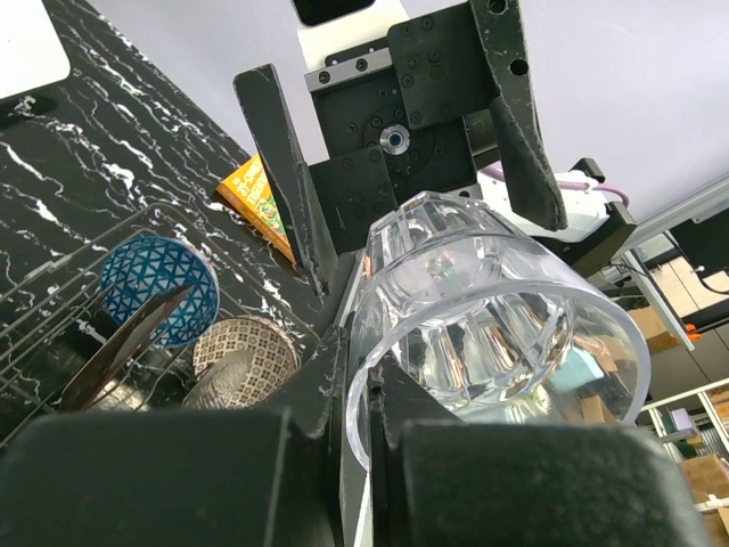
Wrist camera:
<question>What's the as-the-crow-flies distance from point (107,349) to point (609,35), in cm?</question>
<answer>About 78.7 centimetres</answer>
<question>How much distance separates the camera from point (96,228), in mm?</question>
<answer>About 519 millimetres</answer>
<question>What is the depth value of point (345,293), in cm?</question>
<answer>About 82.3 centimetres</answer>
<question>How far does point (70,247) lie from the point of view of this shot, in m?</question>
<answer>About 0.484 metres</answer>
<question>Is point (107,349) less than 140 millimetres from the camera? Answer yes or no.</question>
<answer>No</answer>
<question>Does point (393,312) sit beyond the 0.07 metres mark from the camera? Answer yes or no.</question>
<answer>Yes</answer>
